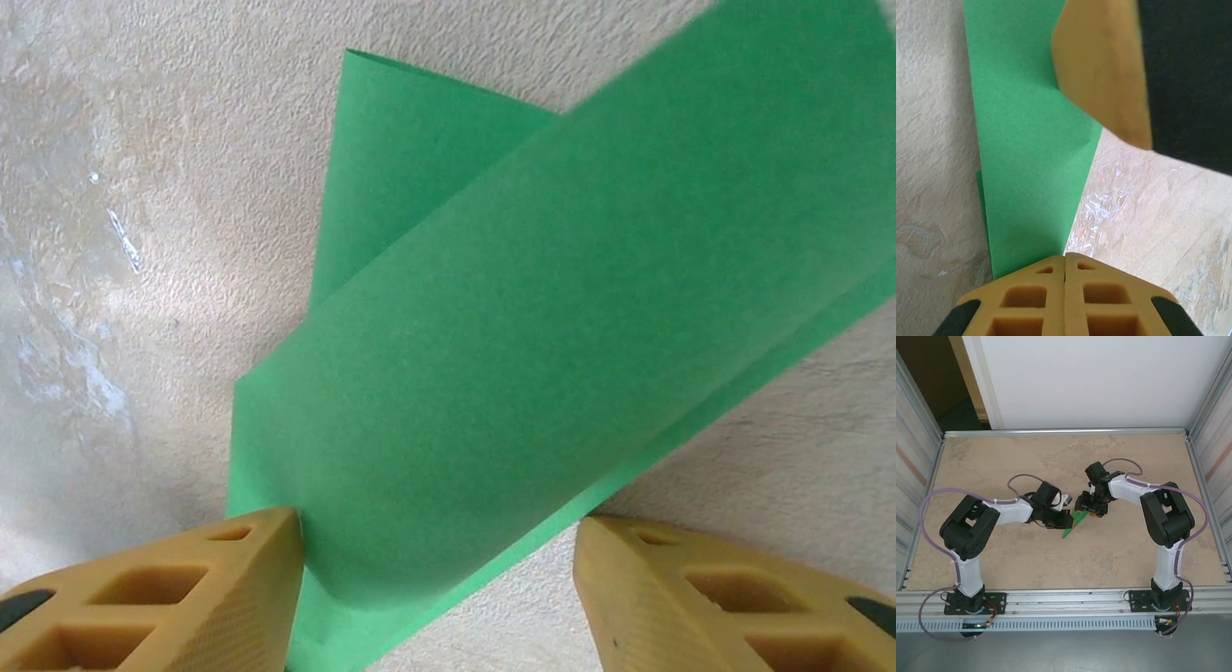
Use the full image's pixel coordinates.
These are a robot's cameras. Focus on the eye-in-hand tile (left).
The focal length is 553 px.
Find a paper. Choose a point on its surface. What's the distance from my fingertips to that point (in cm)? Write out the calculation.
Where the fingertips would meet: pixel (449, 531), depth ≈ 9.4 cm
Paper: pixel (560, 351), depth ≈ 7.1 cm
Ahead = object depth - fingertip depth = 7.1 - 9.4 = -2.3 cm
Right of the fingertips ≈ 1.4 cm
Down from the fingertips ≈ -3.1 cm
Total distance = √(ahead² + right² + down²) = √((-2.3)² + 1.4² + (-3.1)²) = 4.1 cm
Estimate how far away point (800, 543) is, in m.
0.076
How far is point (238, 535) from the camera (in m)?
0.082
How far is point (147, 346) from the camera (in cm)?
11.4
